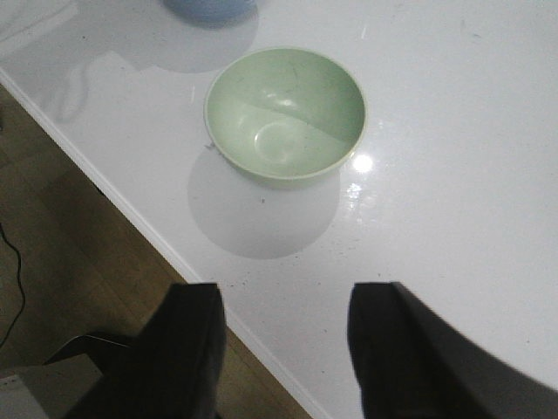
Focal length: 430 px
(1) What is the depth value of the point at (41, 403)? No need to be exact.
Solution: 65 centimetres.
(2) What's the z-distance of the point at (279, 117) from the camera? No need to be exact.
Solution: It's 42 centimetres away.
(3) Give me the direct distance from the point at (279, 117) to the point at (432, 153). No need to be exact.
Solution: Around 15 centimetres.
(4) How long would a straight line from the point at (320, 68) to the point at (436, 28) be? No need to be exact.
Solution: About 18 centimetres.
(5) The point at (41, 403) from the point at (71, 137), distance? No need to be exact.
Solution: 47 centimetres
(6) Need to know if the point at (320, 68) is further from the camera than the point at (200, 353).
Solution: yes
(7) Estimate the distance from the camera to the point at (71, 137). No need to be exact.
Solution: About 41 centimetres from the camera.
